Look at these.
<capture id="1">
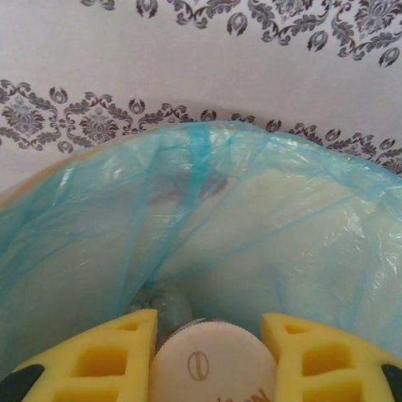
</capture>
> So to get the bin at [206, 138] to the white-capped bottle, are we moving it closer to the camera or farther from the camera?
Closer.
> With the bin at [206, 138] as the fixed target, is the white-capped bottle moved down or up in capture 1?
Up.
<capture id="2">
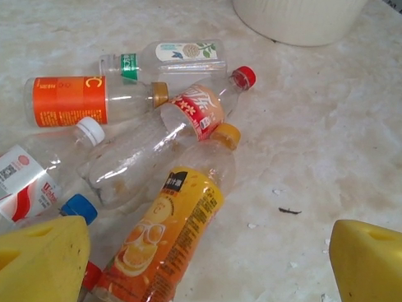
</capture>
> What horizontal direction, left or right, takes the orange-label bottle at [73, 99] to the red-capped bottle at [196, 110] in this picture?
Right.
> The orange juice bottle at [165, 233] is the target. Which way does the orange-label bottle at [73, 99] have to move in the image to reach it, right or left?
Right.
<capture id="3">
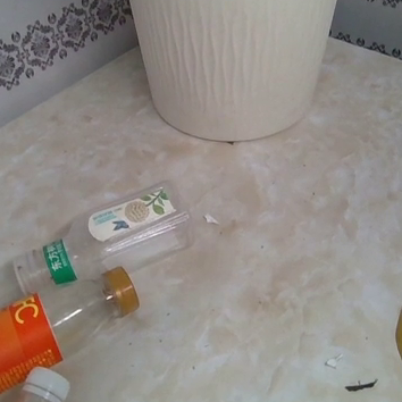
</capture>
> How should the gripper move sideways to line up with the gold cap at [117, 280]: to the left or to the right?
Left.
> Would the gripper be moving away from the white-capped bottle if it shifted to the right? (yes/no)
Yes.
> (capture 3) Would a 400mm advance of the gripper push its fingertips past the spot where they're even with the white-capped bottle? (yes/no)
Yes.
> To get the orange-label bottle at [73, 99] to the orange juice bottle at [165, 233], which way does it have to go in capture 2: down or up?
Down.
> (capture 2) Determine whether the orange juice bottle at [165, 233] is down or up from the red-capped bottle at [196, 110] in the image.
Down.
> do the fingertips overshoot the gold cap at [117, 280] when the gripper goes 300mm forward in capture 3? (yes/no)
Yes.
